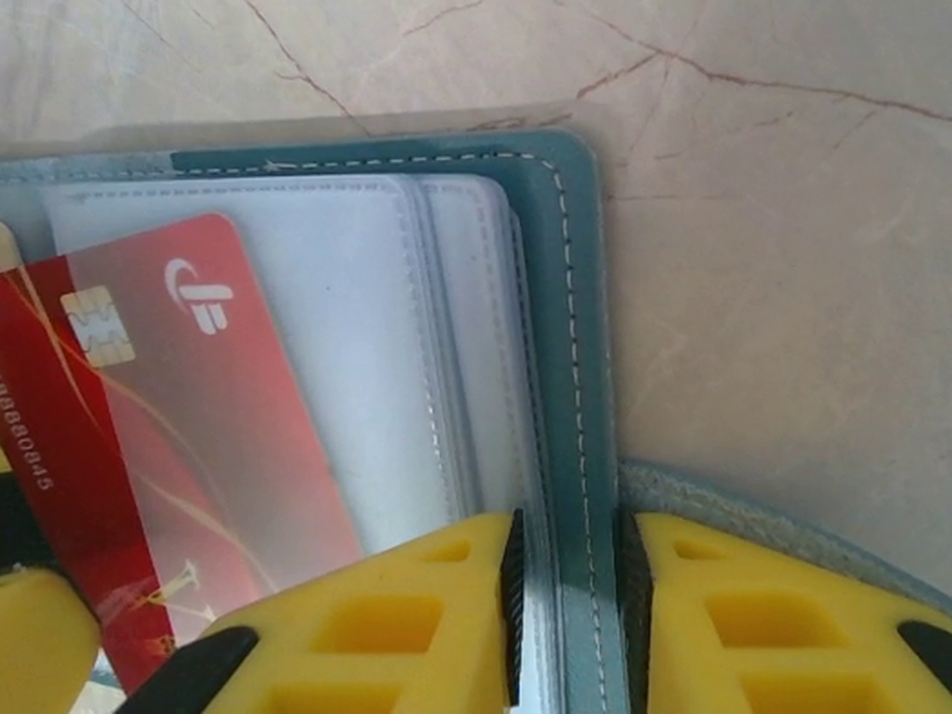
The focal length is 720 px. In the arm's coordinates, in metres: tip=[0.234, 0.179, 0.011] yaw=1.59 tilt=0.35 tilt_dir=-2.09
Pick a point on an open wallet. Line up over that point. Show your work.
Open wallet: pixel (573, 387)
Spot straight below the gripper: (574, 546)
Error right in the image ≈ 0.000 m
Error up in the image ≈ 0.022 m
Image right, in the arm's axes = (cos(yaw), sin(yaw)) = (cos(1.59), sin(1.59)) = (-0.019, 1.000)
Image up, in the arm's axes = (-sin(yaw), cos(yaw)) = (-1.000, -0.019)
Move = error right * image right + error up * image up = 0.000 * (-0.019, 1.000) + 0.022 * (-1.000, -0.019) = (-0.022, 0.000) m
Target = tip + move = (0.234, 0.179) + (-0.022, 0.000) = (0.212, 0.179) m
Length of the move = sqrt((-0.022)^2 + 0.000^2) = 0.022 m
Lined up before the move (within 0.02 m)? 0.022 >= 0.02, so no
